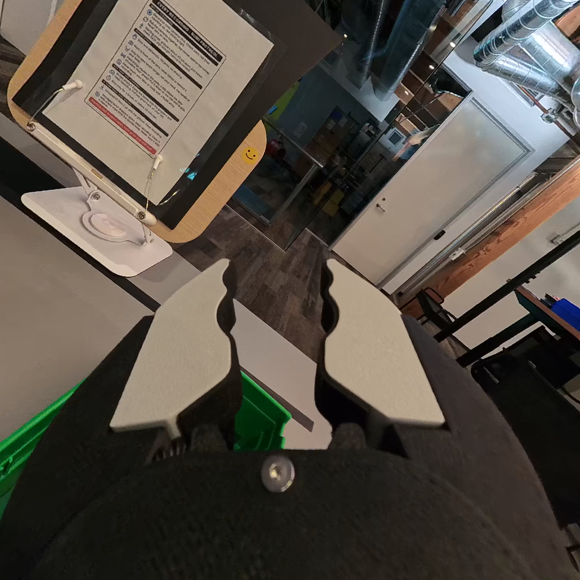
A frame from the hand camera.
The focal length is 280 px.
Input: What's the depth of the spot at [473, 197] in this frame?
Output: 3.59 m
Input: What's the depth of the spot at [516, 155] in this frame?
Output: 3.31 m
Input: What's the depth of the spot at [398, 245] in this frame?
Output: 4.01 m
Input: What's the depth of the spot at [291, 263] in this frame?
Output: 2.88 m
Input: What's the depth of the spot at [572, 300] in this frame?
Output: 4.44 m
